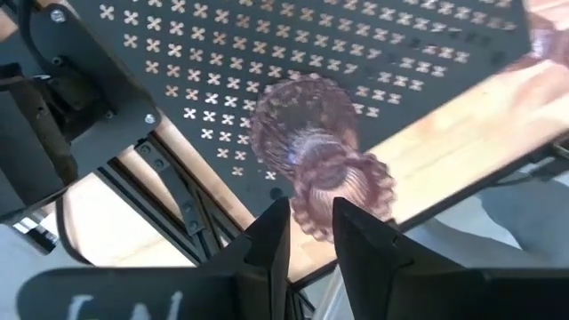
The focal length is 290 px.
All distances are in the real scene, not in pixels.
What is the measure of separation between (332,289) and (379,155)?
19.2 cm

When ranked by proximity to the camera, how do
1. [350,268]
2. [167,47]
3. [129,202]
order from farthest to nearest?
[129,202]
[167,47]
[350,268]

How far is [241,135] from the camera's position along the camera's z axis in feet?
0.601

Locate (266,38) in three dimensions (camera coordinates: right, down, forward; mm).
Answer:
(-11, -70, 161)

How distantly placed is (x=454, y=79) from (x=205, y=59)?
15.6cm

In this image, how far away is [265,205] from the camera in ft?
0.685

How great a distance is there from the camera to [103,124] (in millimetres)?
283

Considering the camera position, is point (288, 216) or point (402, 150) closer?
point (288, 216)

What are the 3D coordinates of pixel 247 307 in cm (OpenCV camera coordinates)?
(-0.5, 2.0, 4.0)

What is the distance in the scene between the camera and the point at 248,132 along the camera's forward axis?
0.600 feet

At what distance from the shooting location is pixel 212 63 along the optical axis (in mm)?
163

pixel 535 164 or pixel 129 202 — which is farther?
pixel 535 164

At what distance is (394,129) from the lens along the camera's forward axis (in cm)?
19.6

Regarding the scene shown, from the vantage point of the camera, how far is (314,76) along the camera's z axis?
0.172 meters

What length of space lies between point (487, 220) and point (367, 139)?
0.350 meters

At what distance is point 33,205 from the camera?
16.5cm

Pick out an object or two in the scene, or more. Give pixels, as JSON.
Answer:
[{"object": "pink glass holder", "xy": [311, 151]}]

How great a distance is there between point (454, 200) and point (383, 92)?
0.989ft
